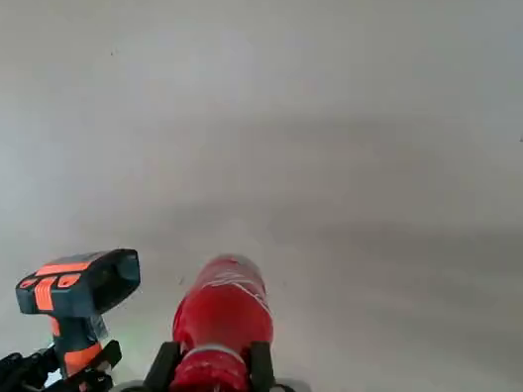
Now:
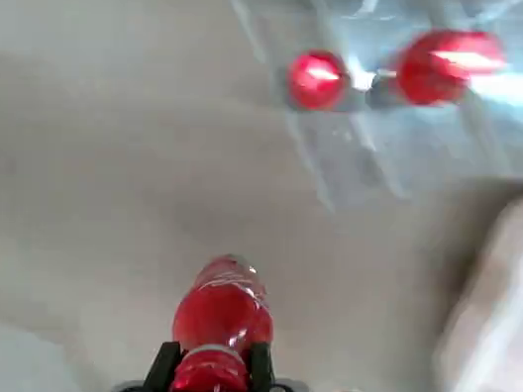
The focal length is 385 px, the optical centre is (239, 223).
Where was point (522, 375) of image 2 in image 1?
out of view
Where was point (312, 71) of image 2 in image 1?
out of view
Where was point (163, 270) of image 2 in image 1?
[452, 331]
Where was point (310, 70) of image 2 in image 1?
out of view
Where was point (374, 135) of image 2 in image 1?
out of view
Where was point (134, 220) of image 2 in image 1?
[410, 270]
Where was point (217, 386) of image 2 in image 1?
moved
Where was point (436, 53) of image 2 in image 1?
out of view
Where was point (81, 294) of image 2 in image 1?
[333, 355]
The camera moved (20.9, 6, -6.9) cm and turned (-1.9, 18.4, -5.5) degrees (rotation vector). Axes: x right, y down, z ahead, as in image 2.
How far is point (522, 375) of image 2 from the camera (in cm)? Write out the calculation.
Match in image 1: out of view, so can't triangulate
Estimated depth ≈ 51.2 cm
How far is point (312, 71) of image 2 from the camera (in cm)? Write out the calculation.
Match in image 1: out of view, so can't triangulate
Estimated depth ≈ 31.1 cm
